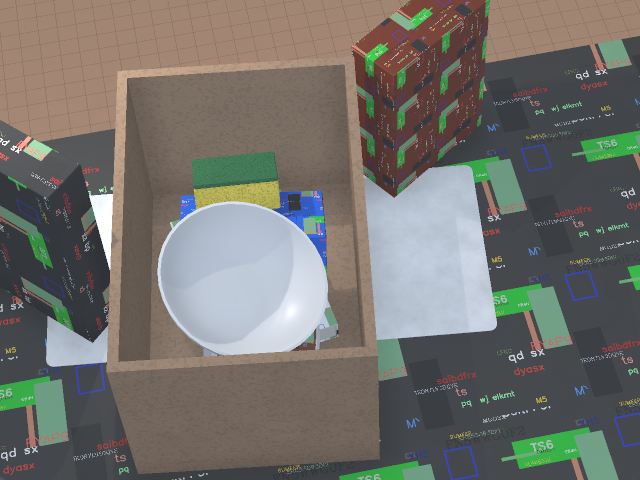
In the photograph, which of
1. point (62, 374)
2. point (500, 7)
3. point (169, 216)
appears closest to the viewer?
point (62, 374)

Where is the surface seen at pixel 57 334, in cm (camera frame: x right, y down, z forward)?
(-30.0, 10.8, 174.8)

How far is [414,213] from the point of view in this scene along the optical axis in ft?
5.98

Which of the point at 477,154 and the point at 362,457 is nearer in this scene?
the point at 362,457

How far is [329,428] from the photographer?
1578 millimetres

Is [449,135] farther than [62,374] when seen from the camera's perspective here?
Yes

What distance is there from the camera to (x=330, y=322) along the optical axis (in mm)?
1702

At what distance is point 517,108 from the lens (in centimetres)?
191.0

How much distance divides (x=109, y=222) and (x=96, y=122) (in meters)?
1.19

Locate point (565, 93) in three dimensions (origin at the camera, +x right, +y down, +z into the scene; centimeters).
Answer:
(30.8, -18.4, 192.0)

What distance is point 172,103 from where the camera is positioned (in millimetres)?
1712

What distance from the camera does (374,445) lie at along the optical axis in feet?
5.30

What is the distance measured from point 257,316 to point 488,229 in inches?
14.37

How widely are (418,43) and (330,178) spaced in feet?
0.77

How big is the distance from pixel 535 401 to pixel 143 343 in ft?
1.42

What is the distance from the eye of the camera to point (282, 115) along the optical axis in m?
1.74

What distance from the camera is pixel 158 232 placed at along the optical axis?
1.82m
